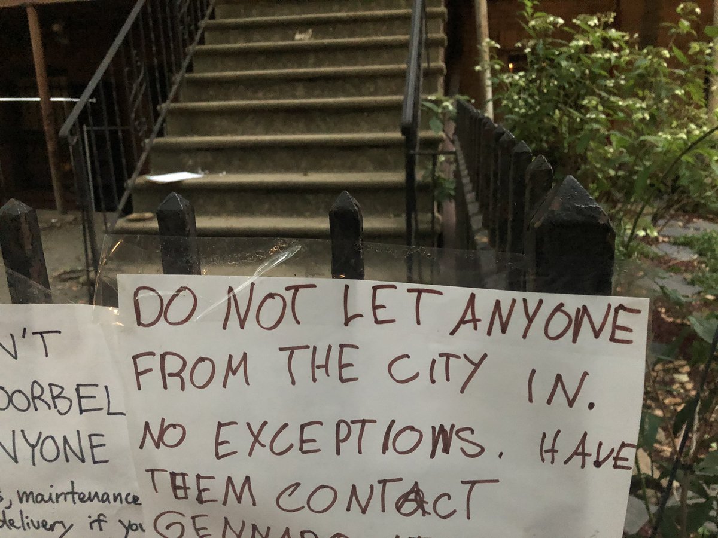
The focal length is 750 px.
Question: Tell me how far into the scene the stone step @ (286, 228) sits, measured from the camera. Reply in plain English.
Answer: The stone step @ (286, 228) appears at a camera distance of 2.87 m.

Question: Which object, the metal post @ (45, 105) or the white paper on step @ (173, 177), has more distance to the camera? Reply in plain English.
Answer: Between the metal post @ (45, 105) and the white paper on step @ (173, 177), the more distant from the lens is the metal post.

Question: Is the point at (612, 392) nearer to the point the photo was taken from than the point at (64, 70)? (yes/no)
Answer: yes

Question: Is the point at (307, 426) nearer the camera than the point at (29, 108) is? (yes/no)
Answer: yes

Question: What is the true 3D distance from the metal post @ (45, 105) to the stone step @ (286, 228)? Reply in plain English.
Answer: The distance from the metal post @ (45, 105) to the stone step @ (286, 228) is 2.15 m.

